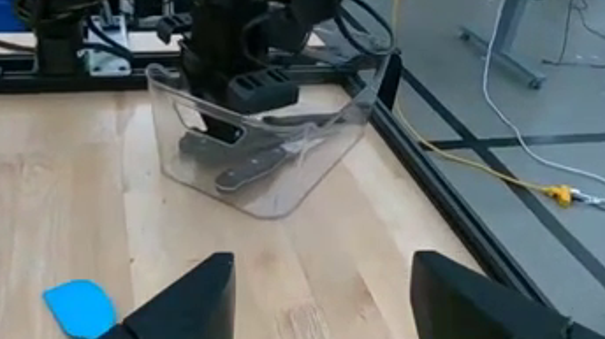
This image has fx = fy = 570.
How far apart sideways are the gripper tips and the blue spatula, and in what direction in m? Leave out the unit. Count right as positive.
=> -0.148
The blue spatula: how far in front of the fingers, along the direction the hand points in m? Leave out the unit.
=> 0.265
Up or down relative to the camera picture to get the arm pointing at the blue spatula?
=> down
